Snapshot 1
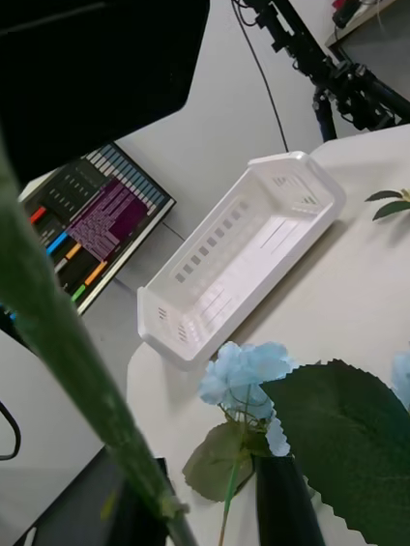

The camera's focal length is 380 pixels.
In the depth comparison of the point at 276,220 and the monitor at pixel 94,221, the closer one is the point at 276,220.
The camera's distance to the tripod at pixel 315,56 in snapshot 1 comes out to 900mm.
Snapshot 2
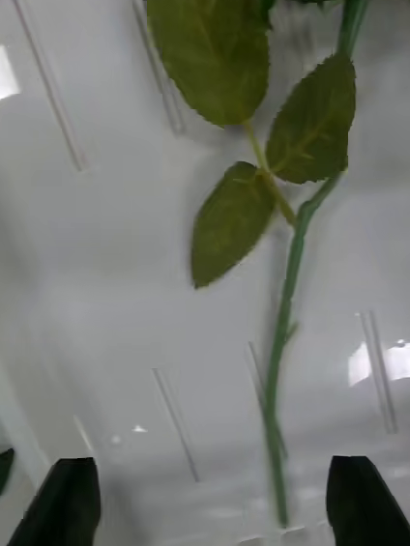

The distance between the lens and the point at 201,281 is 179mm.
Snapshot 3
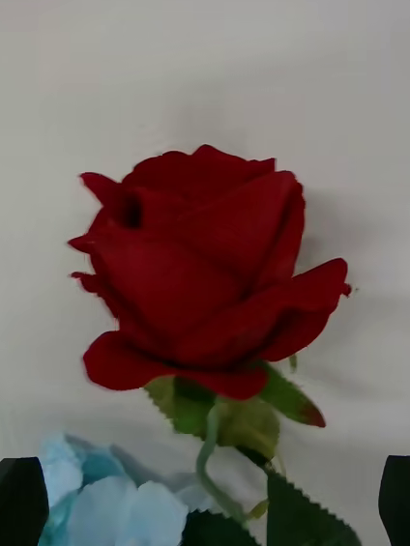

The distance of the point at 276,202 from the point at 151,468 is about 155mm.
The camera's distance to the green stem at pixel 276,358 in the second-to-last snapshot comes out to 185mm.
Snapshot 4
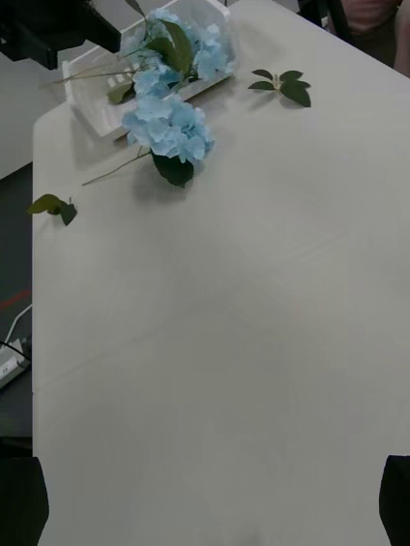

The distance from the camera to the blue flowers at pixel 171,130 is 655mm.
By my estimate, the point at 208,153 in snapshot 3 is 133mm from the camera.
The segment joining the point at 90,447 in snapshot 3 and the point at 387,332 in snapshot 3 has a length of 157mm.
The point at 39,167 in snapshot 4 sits 931mm from the camera.
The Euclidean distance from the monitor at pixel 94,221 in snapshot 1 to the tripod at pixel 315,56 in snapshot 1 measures 1403mm.
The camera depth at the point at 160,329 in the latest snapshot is 515mm.
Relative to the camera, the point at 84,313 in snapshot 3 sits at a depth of 177mm.
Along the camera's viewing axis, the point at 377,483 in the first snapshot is 152mm out.
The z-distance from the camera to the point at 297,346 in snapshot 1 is 460mm.
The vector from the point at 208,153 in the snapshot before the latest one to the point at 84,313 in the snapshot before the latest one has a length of 95mm.
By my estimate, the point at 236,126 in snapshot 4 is 721mm from the camera.
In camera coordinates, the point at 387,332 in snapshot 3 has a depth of 141mm.
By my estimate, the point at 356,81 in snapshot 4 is 667mm from the camera.
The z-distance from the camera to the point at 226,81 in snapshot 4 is 832mm.
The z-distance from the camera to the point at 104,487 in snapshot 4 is 417mm.
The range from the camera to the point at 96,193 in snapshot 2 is 179mm.
